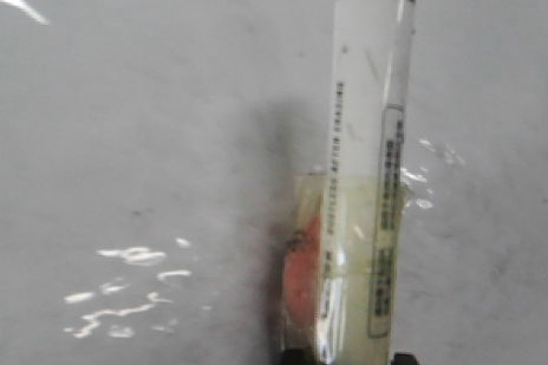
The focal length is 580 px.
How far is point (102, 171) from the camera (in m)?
0.11
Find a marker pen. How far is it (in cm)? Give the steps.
Location: (361, 203)
Endpoints: (320, 250), (396, 255)
Size in the image = sqrt((396 - 320)^2 + (255 - 250)^2) = 76 px
Physical size ≈ 1.3 cm
Depth = focal length * physical size / size in the image = 580 * 1.3 / 76 = 9.9 cm
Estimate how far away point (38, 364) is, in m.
0.10
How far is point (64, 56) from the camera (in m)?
0.11
